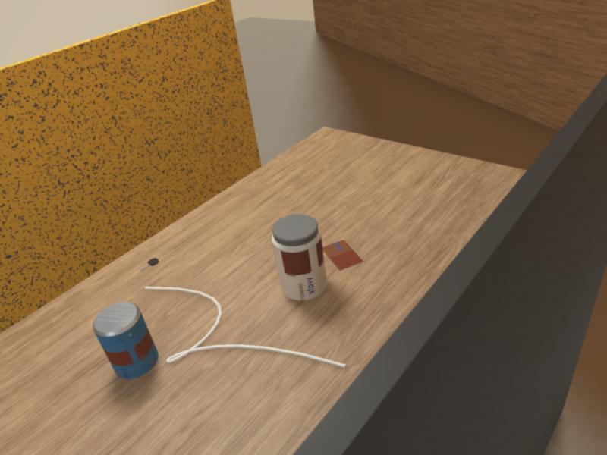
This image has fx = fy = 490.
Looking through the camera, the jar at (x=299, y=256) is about 85 centimetres away.
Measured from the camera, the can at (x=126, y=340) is 76 centimetres away.
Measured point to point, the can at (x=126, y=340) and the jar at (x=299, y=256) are 31 centimetres apart.
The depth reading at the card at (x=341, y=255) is 101 centimetres.
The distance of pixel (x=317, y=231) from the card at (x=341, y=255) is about 17 centimetres.
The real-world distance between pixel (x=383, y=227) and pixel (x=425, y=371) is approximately 77 centimetres.
